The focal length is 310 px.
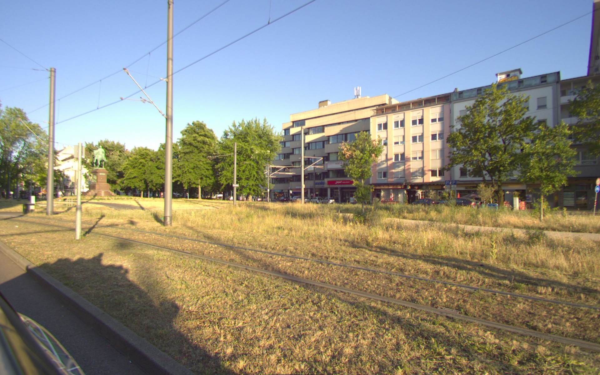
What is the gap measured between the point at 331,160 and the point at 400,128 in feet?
67.2

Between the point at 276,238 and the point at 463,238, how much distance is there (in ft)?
21.2

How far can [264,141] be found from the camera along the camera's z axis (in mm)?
60934

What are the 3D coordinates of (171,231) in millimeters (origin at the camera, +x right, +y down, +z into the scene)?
(-5401, 1898, 13614)

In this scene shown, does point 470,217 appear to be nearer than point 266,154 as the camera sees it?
Yes

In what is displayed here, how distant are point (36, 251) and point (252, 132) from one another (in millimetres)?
54185

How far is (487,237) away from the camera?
33.9ft

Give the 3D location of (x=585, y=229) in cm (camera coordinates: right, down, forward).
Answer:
(1180, 171, 1267)

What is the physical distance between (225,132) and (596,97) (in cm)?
5277

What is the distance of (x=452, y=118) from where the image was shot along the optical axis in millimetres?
49683

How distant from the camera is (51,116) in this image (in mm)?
24107

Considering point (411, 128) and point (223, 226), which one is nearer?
point (223, 226)

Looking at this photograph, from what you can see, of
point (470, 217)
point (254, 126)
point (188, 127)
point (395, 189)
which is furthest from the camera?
point (188, 127)

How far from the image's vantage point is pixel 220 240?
10876 mm

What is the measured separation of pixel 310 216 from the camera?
2026 centimetres

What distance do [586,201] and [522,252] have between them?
170 ft

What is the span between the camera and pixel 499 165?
37.9m

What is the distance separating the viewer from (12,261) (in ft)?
23.1

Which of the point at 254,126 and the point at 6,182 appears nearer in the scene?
the point at 254,126

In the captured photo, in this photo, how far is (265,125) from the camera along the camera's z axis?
61679 mm

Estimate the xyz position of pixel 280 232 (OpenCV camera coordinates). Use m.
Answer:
(-0.59, 1.77, 12.26)

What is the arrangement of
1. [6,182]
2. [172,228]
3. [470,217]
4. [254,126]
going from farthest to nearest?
1. [6,182]
2. [254,126]
3. [470,217]
4. [172,228]

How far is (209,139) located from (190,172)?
29.6 feet
